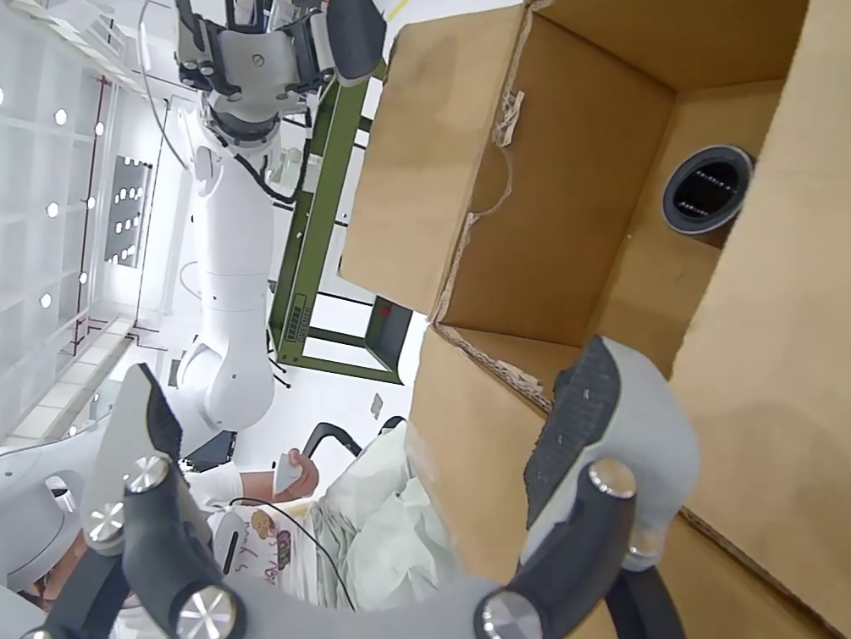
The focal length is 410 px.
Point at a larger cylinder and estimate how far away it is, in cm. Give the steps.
Location: (707, 191)
Edge pixels: (688, 235), (722, 144)
Apparent span = sqrt((722 - 688)**2 + (235 - 144)**2) = 97 px
True span ~ 5.2 cm
Depth = focal length * true span / apparent span = 410 * 5.2 / 97 = 22.0 cm
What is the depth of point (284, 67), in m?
0.298
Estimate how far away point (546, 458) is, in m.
0.087
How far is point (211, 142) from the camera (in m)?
0.379
